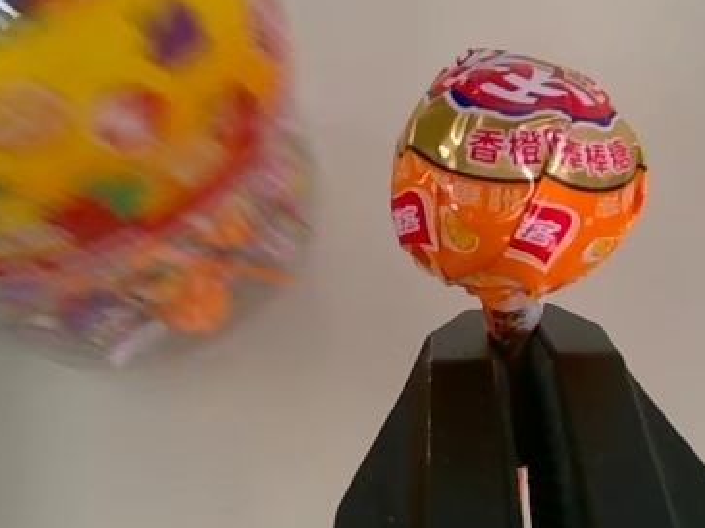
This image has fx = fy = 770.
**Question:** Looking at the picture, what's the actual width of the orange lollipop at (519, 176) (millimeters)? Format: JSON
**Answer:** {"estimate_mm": 28}

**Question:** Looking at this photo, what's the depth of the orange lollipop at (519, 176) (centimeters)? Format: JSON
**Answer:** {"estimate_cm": 7.9}

